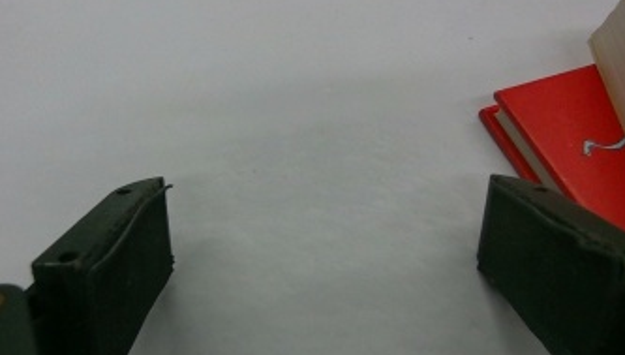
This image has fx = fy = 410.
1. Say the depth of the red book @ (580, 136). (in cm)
10.7cm
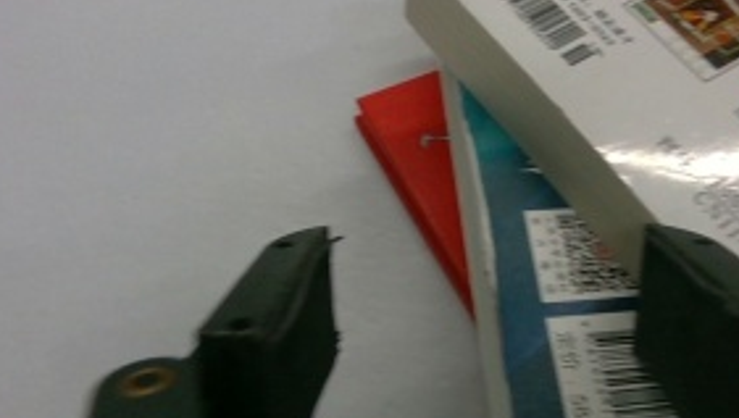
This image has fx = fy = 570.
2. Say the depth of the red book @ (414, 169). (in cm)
16.2cm
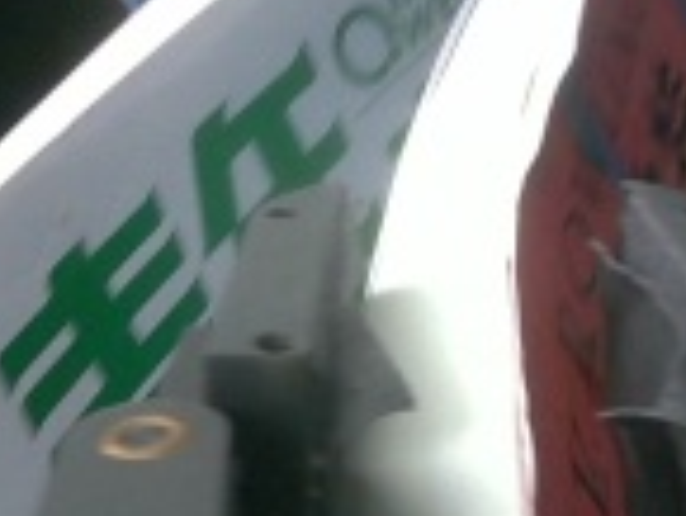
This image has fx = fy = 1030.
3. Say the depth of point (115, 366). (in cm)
16.8cm
